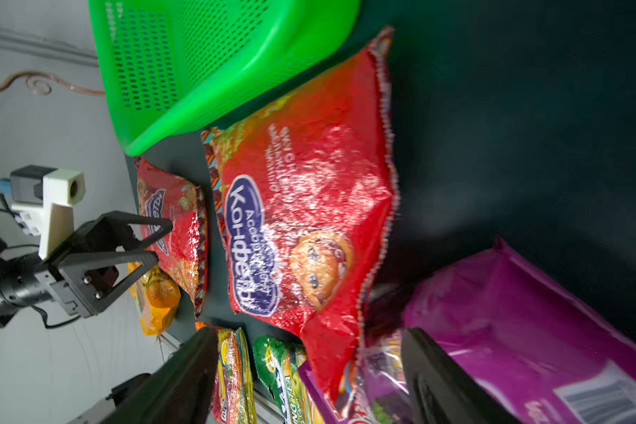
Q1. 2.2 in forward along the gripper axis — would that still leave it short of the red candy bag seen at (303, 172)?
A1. Yes

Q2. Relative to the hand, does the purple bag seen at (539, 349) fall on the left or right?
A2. right

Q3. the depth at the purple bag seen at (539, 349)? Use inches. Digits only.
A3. 3.6

